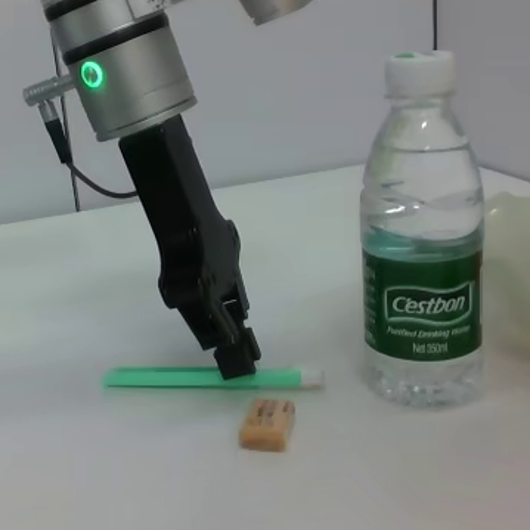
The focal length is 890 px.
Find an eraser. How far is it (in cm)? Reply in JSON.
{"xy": [270, 422], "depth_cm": 44.1}
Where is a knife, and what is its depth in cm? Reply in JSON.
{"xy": [155, 377], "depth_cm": 51.4}
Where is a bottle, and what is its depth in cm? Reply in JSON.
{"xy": [422, 241], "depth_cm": 43.8}
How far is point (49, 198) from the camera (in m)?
0.902
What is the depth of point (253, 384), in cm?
50.5
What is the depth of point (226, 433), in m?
0.459
